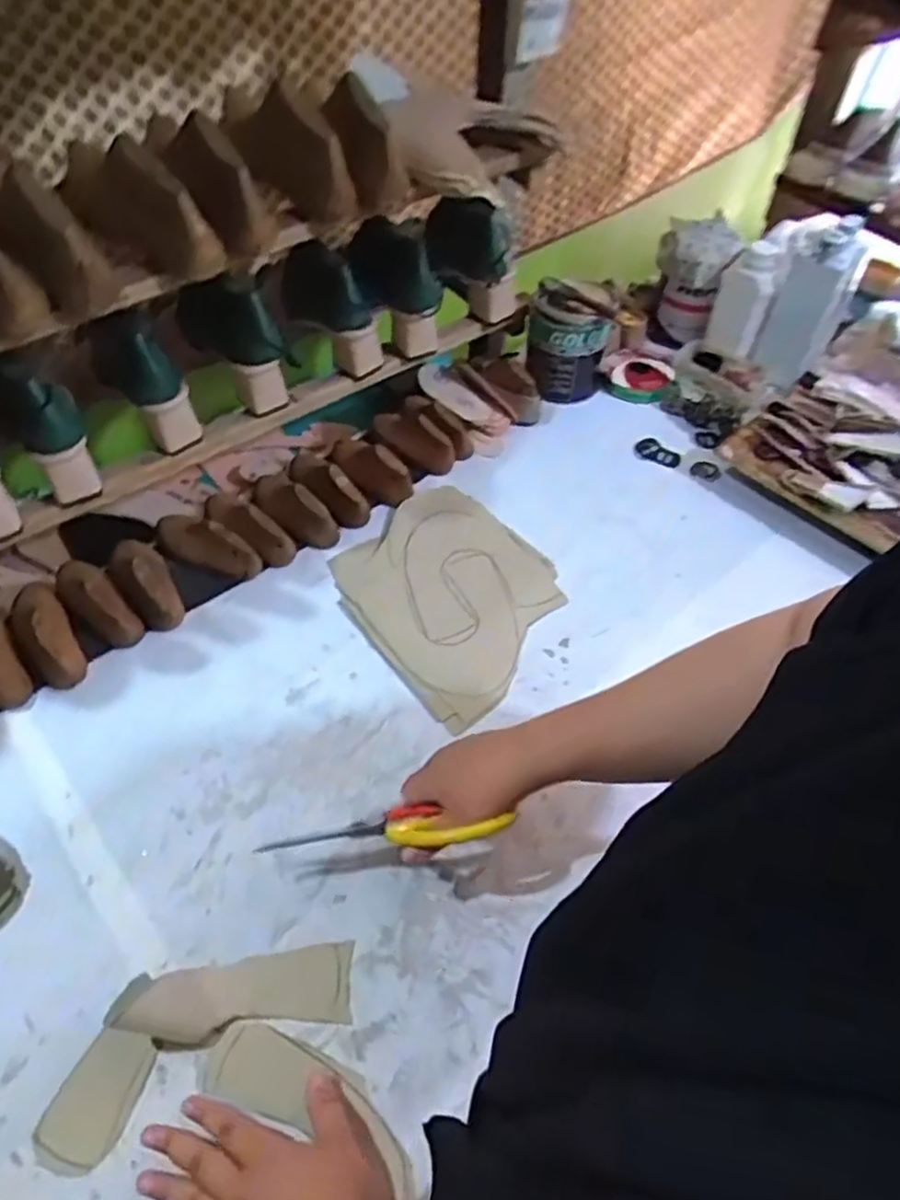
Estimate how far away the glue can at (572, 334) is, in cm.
98.4
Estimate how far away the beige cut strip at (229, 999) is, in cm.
56.9
